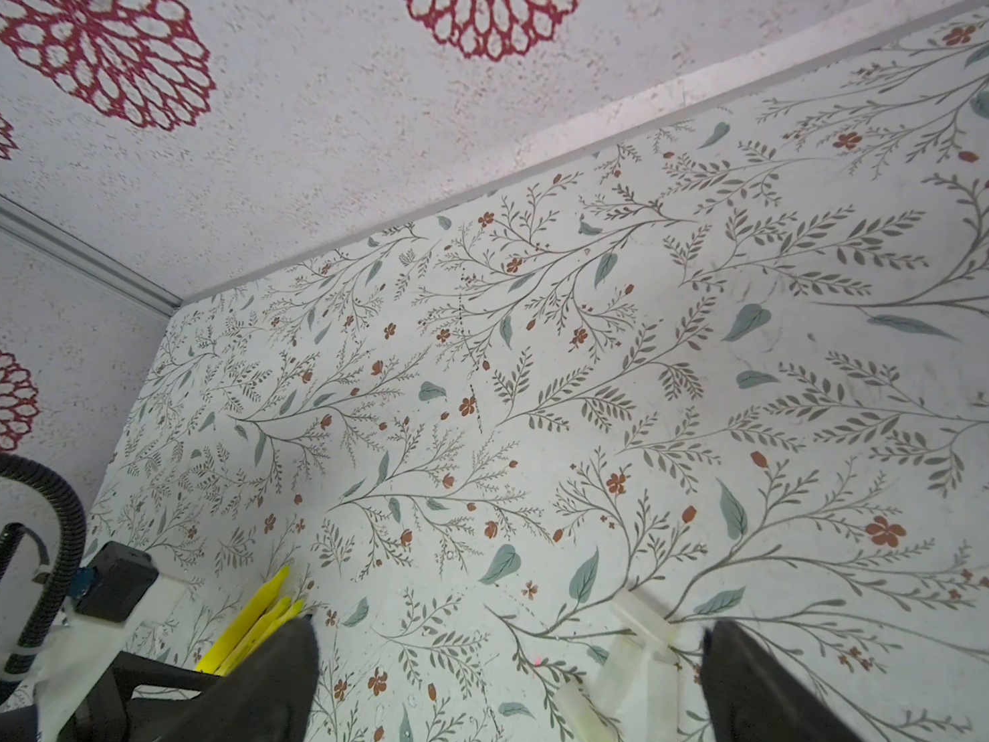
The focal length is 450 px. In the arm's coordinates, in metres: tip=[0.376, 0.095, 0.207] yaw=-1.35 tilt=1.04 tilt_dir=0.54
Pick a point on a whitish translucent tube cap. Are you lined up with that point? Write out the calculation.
Whitish translucent tube cap: at (598, 740)
Spot straight below the gripper: (679, 653)
Offset right in the picture: about -0.050 m
Offset up in the picture: about -0.040 m
Picture right, in the arm's axes = (cos(yaw), sin(yaw)) = (cos(-1.35), sin(-1.35)) = (0.219, -0.976)
Picture up, in the arm's axes = (-sin(yaw), cos(yaw)) = (0.976, 0.219)
Move = offset right * picture right + offset up * picture up = -0.050 * (0.219, -0.976) + (-0.040) * (0.976, 0.219) = (-0.050, 0.040) m
Target = tip + move = (0.376, 0.095) + (-0.050, 0.040) = (0.326, 0.135) m
Distance to move = sqrt((-0.050)^2 + 0.040^2) = 0.064 m
Lined up (within 0.02 m)? 0.064 >= 0.02, so no
